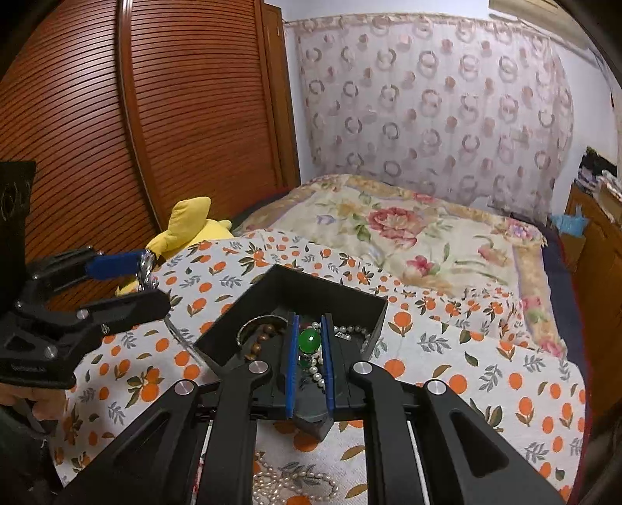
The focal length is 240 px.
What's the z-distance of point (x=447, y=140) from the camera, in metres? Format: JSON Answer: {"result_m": 1.411}
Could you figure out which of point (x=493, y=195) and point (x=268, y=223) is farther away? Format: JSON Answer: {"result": "point (x=493, y=195)"}
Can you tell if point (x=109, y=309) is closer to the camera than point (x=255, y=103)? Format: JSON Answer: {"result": true}
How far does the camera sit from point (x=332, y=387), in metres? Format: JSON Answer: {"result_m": 0.074}
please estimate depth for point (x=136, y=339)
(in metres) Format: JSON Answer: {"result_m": 0.252}
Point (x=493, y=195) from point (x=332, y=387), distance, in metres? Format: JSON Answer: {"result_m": 2.041}
